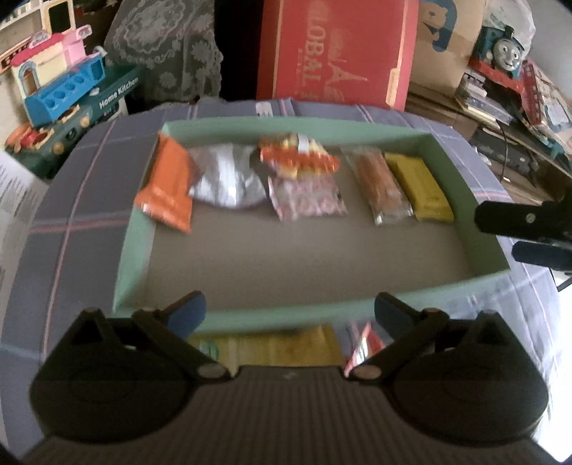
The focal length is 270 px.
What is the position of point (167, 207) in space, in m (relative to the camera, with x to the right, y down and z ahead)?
(-0.119, -0.021, 0.242)

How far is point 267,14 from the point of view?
430 mm

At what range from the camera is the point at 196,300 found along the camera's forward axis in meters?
0.12

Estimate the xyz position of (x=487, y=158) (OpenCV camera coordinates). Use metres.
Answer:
(0.739, -0.262, 0.760)

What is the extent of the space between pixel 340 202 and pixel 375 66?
1.296 feet

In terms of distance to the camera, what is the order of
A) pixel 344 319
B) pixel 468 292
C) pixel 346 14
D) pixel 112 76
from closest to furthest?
1. pixel 344 319
2. pixel 468 292
3. pixel 346 14
4. pixel 112 76

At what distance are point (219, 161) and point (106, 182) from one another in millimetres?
178

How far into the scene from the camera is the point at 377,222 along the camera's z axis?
0.29m

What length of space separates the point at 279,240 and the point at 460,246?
0.24 m

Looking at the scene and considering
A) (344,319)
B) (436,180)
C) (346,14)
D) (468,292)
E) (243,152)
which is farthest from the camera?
(346,14)

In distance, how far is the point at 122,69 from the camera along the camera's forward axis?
0.67m

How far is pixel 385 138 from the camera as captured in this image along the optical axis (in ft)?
1.16

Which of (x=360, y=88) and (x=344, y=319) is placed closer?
(x=344, y=319)

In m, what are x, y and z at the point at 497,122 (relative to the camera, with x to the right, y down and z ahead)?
(0.635, -0.326, 0.572)

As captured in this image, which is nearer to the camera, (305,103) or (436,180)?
(436,180)

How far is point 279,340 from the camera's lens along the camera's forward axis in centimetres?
20.4

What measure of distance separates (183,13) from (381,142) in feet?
2.63

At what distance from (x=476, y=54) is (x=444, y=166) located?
0.52 meters

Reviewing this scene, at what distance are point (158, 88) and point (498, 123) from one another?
3.811 ft

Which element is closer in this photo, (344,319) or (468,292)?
(344,319)

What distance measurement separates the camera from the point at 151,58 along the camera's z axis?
2.283 feet

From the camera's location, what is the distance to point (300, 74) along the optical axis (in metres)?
0.50

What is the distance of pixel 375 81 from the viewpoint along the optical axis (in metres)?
0.51
